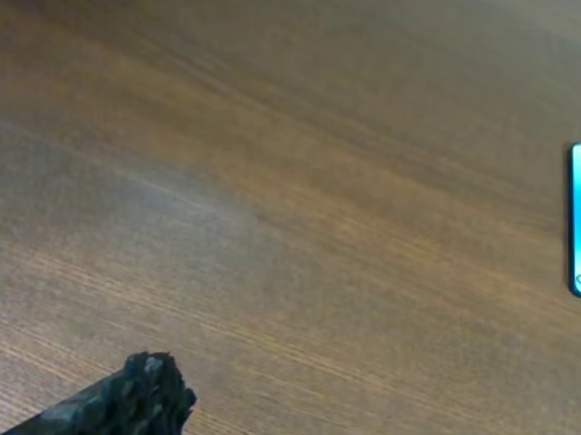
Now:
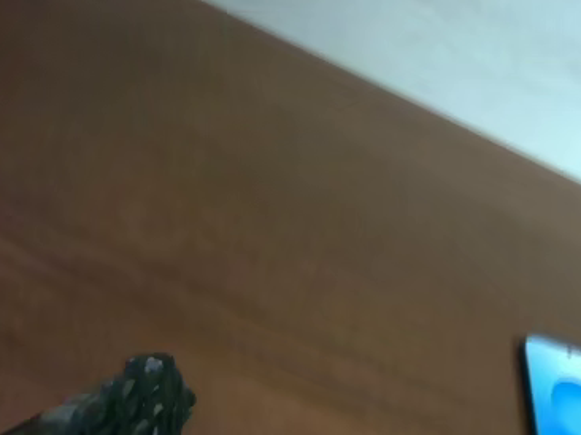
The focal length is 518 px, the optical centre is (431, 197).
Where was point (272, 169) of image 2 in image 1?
[378, 16]
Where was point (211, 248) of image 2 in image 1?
[347, 84]
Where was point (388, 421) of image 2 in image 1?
[472, 196]
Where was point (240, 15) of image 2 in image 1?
out of view
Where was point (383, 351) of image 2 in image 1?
[468, 153]
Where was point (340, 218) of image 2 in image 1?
[433, 55]
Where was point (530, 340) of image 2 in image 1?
[577, 146]
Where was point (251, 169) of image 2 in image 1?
[363, 18]
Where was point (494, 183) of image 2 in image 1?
[562, 13]
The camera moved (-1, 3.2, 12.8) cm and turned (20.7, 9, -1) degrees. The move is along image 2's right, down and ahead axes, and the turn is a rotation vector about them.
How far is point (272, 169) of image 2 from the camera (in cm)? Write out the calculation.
In image 1: (378, 16)
Lens distortion: small
Without the rotation = (378, 16) rotated by (-20.7, -9, 1) degrees = (300, 207)
Shift in y = 207 - 169 = 38 px
Pixels from centre = 207 - 197 = 10 px
Depth = (focal length * move down - pixels from centre * move ahead) / shift = (518 * 3.2 - 10 * 12.8) / 38 = (1657.6 - 128) / 38 = 1529.6 / 38 = 40.3 cm
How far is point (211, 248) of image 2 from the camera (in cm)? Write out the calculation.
In image 1: (347, 84)
Lens distortion: small
Without the rotation = (347, 84) rotated by (-20.7, -9, 1) degrees = (262, 271)
Shift in x = 262 - 211 = 51 px
Pixels from centre = 262 - 431 = -169 px
Depth = (focal length * move right - pixels from centre * move ahead) / shift = (518 * (-1) - (-169) * 12.8) / 51 = (-518 - (-2163.2)) / 51 = 1645.2 / 51 = 32.3 cm
